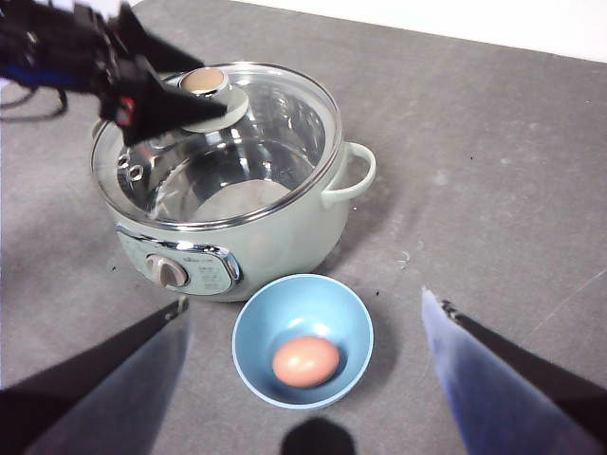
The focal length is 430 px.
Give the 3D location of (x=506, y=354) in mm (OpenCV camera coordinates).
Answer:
(43, 28, 95)

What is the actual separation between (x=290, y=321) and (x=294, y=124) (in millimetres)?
213

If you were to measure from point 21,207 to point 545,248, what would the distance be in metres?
0.64

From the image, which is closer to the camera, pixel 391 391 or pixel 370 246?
pixel 391 391

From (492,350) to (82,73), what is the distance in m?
0.33

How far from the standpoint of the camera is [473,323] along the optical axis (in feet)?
0.37

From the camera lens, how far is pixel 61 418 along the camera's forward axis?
71 millimetres

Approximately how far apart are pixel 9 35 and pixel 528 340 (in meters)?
0.48

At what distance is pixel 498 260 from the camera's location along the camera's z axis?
1.497 ft

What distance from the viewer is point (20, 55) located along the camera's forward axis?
11.26 inches

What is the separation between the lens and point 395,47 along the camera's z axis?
0.74 meters

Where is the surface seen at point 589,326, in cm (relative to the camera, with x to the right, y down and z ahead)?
(26.1, 9.4, 40.2)

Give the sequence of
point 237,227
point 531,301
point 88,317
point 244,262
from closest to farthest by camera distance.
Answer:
1. point 237,227
2. point 244,262
3. point 531,301
4. point 88,317

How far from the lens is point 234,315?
0.44 meters

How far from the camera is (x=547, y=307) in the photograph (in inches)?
16.44

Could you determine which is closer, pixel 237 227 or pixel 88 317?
pixel 237 227

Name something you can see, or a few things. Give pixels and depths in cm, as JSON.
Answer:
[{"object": "plate", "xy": [248, 323], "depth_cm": 38.9}, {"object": "egg", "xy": [305, 360], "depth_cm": 36.7}]

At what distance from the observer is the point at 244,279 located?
39.1 cm
